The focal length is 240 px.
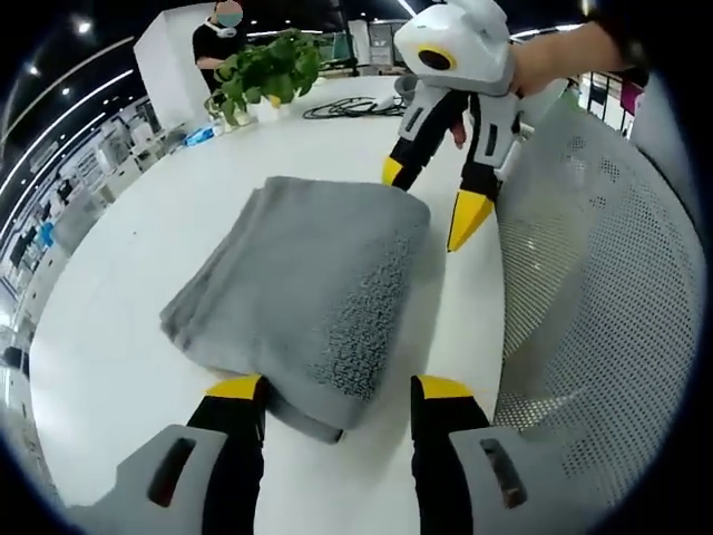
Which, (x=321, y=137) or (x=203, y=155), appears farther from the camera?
(x=203, y=155)

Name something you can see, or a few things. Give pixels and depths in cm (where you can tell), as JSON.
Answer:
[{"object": "potted plant", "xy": [267, 67]}, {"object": "person", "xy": [223, 33]}, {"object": "white table", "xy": [121, 302]}, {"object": "grey towel", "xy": [301, 279], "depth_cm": 14.2}]

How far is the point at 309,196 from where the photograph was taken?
0.635 feet

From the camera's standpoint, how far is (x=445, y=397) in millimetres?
84

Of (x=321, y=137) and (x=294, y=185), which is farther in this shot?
(x=321, y=137)

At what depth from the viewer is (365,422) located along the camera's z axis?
128 millimetres

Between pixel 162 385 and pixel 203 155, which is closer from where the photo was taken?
pixel 162 385

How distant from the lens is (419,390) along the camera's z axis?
9.4 cm

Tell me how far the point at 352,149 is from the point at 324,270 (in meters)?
0.302

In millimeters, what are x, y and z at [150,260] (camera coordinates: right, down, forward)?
(-296, -18, 262)

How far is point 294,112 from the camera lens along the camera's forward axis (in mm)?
636

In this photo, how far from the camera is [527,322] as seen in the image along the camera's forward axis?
146 millimetres

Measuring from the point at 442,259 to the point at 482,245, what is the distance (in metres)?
0.050

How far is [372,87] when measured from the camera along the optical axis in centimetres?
82.3

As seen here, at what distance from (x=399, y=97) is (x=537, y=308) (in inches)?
26.71

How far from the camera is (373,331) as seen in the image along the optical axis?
113 millimetres

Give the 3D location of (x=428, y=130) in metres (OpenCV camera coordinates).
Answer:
(0.068, -0.121, 0.169)

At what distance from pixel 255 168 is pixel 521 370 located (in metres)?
0.459
